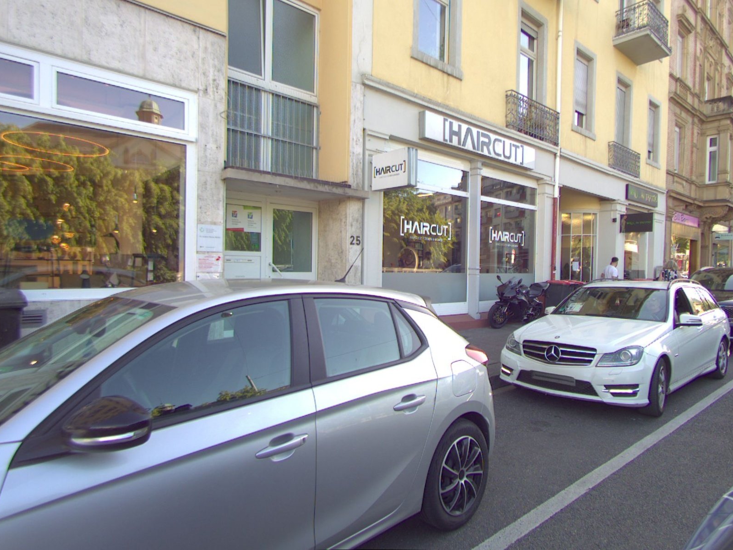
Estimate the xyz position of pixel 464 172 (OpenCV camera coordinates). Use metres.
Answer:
(2.21, -2.24, 10.20)

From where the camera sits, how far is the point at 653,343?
15.9 ft

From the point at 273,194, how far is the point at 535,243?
757 cm

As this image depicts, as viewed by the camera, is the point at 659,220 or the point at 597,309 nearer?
the point at 597,309

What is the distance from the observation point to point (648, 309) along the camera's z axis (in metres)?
6.39

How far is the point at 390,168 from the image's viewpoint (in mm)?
7656

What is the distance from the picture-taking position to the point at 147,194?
8062 millimetres

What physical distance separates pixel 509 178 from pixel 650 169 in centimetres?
900

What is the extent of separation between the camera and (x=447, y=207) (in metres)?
10.2

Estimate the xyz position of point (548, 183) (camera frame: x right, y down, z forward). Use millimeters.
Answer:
(4803, -2330, 11946)

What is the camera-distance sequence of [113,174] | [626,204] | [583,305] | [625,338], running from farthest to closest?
1. [626,204]
2. [113,174]
3. [583,305]
4. [625,338]

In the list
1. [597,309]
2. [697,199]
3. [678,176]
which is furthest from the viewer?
[697,199]

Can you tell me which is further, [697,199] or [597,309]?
[697,199]

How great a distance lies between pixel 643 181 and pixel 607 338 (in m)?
14.1

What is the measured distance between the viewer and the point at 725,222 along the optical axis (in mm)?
23566

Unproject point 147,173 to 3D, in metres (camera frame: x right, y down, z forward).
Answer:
(-3.87, -1.73, 8.07)

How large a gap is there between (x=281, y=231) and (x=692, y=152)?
19745 mm

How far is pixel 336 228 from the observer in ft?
26.0

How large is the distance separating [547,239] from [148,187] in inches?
376

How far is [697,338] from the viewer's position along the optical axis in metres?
5.58

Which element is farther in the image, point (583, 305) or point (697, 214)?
point (697, 214)

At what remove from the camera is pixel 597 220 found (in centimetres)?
1550

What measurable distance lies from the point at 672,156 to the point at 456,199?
1349 cm
